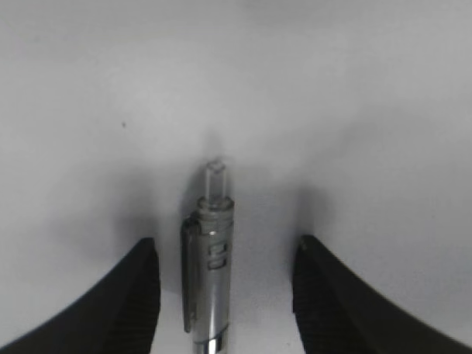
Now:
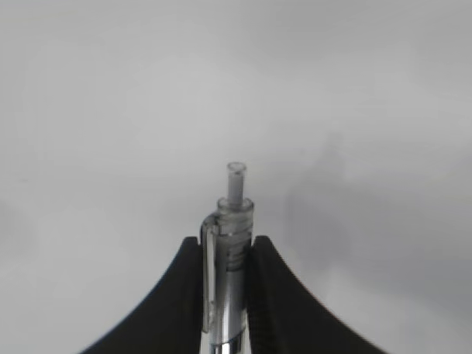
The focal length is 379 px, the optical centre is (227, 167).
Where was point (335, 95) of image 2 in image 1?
[165, 37]
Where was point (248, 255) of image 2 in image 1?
on the gripper
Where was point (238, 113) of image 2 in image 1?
[42, 97]
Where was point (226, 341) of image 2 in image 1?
moved
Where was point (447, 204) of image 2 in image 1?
[352, 149]
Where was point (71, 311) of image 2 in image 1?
out of view
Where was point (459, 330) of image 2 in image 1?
[411, 299]
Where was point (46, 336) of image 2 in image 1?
out of view
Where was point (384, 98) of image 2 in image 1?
[230, 24]
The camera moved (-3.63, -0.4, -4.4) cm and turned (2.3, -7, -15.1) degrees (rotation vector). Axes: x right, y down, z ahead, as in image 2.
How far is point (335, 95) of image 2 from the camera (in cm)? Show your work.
Same point in image 1: (165, 37)
Lens distortion: small
Corrected for the turn = (165, 37) rotated by (-2.3, 7, 15.1) degrees = (245, 49)
Disparity in x = 245 - 335 = -90 px
Pixels from centre = 245 - 227 = 18 px
Depth = (focal length * move right - pixels from centre * move ahead) / disparity = (379 * (-3.63) - 18 * (-4.4)) / (-90) = (-1375.77 - (-79.2)) / (-90) = -1296.57 / (-90) = 14.4 cm
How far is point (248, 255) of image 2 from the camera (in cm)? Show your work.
Same point in image 1: it moves with the camera, so can't triangulate
Estimated depth ≈ 11.0 cm
